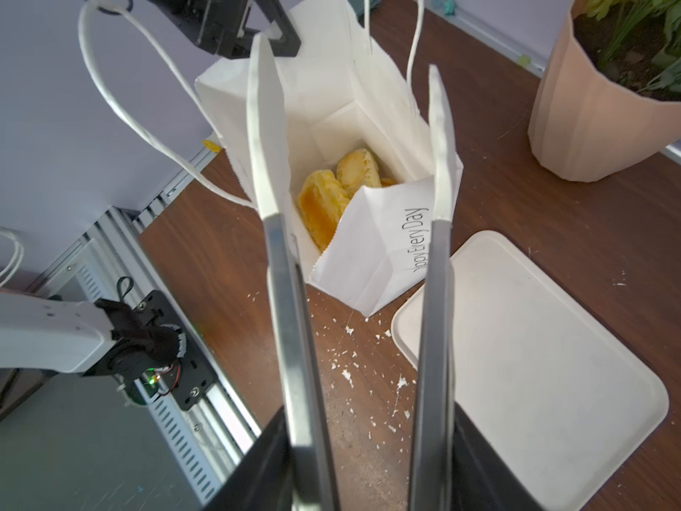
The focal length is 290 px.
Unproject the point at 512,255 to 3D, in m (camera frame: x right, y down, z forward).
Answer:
(0.265, 0.000, 0.428)

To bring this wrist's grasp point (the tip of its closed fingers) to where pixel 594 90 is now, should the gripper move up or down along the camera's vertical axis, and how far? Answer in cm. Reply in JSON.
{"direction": "up", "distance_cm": 21.9}

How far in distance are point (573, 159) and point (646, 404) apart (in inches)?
12.18

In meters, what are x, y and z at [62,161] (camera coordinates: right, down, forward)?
(-0.472, -0.149, 0.511)

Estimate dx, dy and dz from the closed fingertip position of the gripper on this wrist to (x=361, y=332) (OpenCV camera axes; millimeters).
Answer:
(27, 66, 372)

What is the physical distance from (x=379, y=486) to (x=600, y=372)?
12.99 inches

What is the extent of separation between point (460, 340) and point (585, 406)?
0.166 m

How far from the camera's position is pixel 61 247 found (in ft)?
1.964

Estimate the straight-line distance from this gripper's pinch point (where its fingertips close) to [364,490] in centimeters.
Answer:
38.3

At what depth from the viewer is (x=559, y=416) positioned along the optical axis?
1.188 ft

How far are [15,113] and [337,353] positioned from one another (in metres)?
0.580

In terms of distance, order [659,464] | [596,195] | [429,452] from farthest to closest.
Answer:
[596,195] > [659,464] > [429,452]

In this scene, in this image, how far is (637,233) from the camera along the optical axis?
1.317 ft

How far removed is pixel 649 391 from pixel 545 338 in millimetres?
125

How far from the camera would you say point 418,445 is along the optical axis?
75mm

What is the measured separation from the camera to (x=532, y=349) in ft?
1.299

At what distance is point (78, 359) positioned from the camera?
1.183ft

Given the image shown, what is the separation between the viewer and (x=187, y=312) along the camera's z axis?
1.710 feet

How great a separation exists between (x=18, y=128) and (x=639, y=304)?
927 millimetres

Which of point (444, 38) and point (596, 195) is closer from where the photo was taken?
point (596, 195)

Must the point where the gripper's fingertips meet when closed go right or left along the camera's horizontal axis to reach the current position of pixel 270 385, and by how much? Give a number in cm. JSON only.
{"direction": "left", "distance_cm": 11.8}

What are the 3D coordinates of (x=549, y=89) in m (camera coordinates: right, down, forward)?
(0.273, -0.202, 0.361)

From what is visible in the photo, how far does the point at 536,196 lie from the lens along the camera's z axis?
44.9 centimetres

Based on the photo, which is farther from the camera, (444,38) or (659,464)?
(444,38)

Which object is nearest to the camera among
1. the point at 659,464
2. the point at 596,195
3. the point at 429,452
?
the point at 429,452

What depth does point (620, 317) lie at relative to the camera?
0.372 metres

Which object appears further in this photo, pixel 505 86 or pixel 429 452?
pixel 505 86
